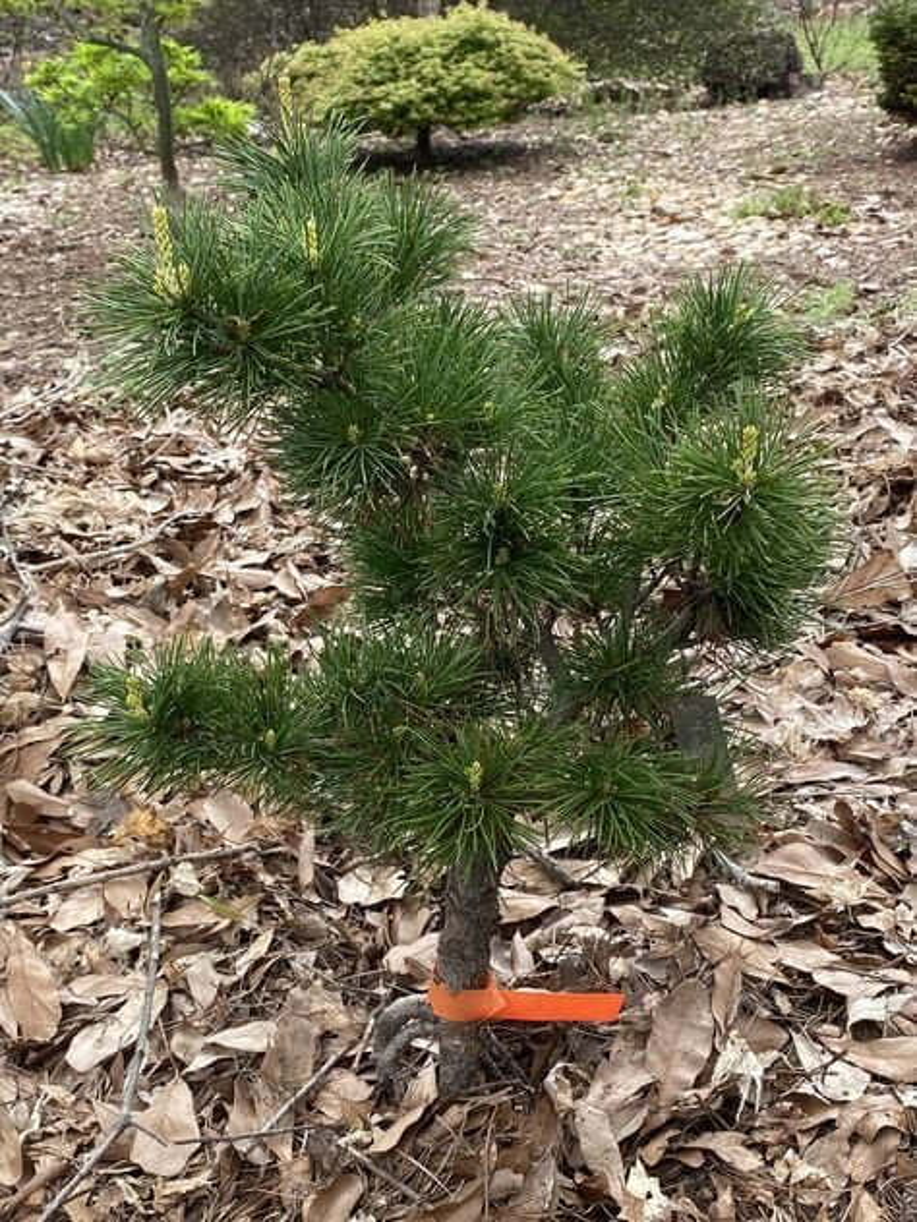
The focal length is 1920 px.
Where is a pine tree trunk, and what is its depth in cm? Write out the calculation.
Position in the image: (465, 969)
Opposite edges: (453, 1097), (473, 869)
Size in pixels = √((473 - 453)² + (1097 - 869)²) = 229 px
Actual size ≈ 20.5 cm
Distance from the camera = focal length × actual size / size in pixels = 1920 × 20.5 / 229 = 171.9 cm
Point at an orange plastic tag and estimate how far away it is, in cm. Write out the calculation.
Position in the image: (521, 1004)
Opposite edges: (430, 1002), (621, 1008)
Size in pixels = √((621 - 430)² + (1008 - 1002)²) = 191 px
Actual size ≈ 17.5 cm
Distance from the camera = focal length × actual size / size in pixels = 1920 × 17.5 / 191 = 175.9 cm
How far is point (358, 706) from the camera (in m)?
1.599
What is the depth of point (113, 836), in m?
2.195
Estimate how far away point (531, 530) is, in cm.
145.2
